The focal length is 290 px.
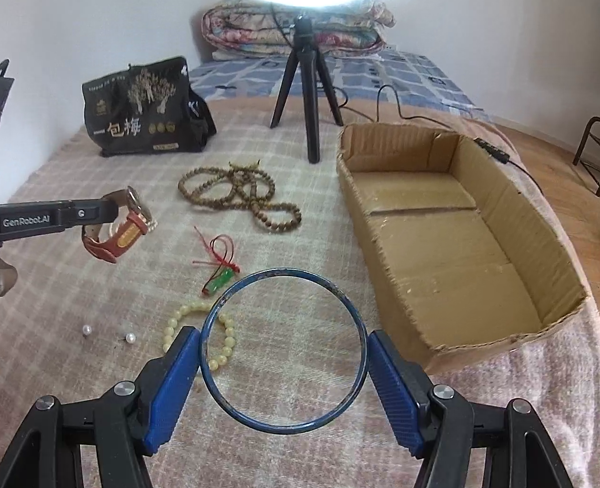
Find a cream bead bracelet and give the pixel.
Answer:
(178, 326)

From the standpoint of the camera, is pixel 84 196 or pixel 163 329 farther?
pixel 84 196

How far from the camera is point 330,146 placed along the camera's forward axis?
0.405 metres

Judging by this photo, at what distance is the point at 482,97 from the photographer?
1321mm

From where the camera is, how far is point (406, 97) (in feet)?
2.041

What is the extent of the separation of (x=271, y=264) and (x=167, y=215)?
144 millimetres

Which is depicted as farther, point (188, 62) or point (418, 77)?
point (188, 62)

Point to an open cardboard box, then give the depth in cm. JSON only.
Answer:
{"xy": [460, 227], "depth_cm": 27.5}

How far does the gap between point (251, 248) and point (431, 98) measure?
0.647 metres

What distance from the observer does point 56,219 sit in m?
0.123

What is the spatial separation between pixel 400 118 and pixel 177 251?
44.4 centimetres

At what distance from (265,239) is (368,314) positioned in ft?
0.387

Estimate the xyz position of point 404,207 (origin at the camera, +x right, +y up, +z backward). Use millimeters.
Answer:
(110, 38, -293)

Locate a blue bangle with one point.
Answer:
[345, 298]

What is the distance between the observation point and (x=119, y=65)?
61.7 centimetres

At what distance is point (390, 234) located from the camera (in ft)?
0.880

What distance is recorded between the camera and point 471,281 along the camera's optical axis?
0.226 meters

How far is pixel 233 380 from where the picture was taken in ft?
0.601

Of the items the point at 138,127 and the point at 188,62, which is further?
the point at 188,62

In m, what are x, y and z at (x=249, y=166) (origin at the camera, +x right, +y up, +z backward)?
(-0.063, 0.098, -0.360)
